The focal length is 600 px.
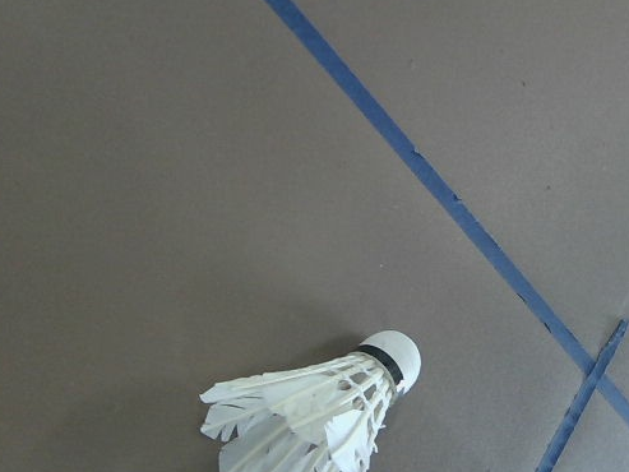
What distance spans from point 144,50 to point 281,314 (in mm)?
111

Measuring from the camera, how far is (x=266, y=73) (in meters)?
0.24

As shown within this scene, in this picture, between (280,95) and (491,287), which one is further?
(491,287)

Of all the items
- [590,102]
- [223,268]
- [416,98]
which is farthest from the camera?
[590,102]

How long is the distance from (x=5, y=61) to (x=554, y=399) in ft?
0.95

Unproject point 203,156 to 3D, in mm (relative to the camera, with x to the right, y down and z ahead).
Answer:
(-41, -30, 227)

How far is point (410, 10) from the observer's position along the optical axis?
282mm

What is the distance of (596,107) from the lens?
338 millimetres

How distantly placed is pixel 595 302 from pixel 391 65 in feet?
0.58

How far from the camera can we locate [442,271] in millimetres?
276

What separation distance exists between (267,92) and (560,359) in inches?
8.15

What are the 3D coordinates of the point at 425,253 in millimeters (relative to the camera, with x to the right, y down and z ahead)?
(51, 8, 272)

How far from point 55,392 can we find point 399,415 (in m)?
0.14

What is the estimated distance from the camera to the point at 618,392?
0.34 metres

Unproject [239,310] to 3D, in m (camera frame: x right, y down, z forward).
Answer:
(-0.029, 0.029, 0.231)

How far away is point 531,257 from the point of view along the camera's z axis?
0.30 meters

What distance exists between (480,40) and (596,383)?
19.8cm

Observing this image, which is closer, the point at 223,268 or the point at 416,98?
the point at 223,268

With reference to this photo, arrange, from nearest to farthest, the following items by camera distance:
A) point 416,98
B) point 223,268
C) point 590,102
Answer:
point 223,268 → point 416,98 → point 590,102

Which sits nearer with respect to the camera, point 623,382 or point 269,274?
point 269,274

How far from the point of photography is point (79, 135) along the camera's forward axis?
8.20 inches

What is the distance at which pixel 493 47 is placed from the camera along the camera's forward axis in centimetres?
30.7

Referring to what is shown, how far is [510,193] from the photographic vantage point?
303 mm
